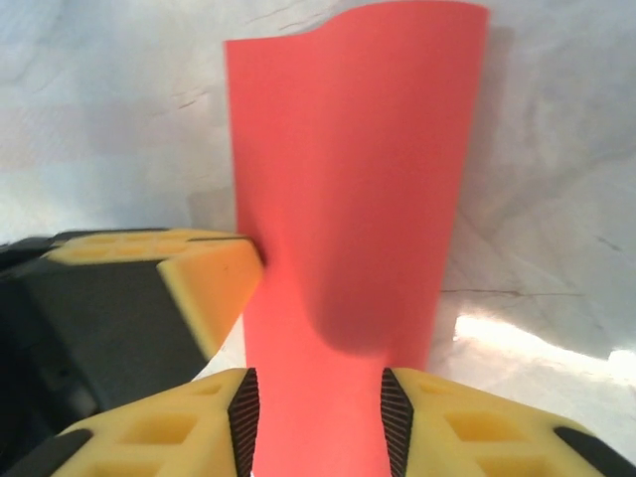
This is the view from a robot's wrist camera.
(1) What's the depth to the spot at pixel column 232, row 379?
Solution: roughly 0.08 meters
(2) What's the depth to the spot at pixel column 308, row 158?
Solution: roughly 0.12 meters
(3) What's the depth to the spot at pixel column 563, row 258?
Solution: roughly 0.09 meters
(4) What's the depth to the spot at pixel column 58, row 421?
Solution: roughly 0.11 meters
(5) What's the depth to the spot at pixel column 66, row 16?
Solution: roughly 0.17 meters
(6) What's the depth to the spot at pixel column 443, row 191?
Solution: roughly 0.10 meters
(7) Distance of the spot at pixel column 291, row 108 from the lens?
Solution: roughly 0.12 meters
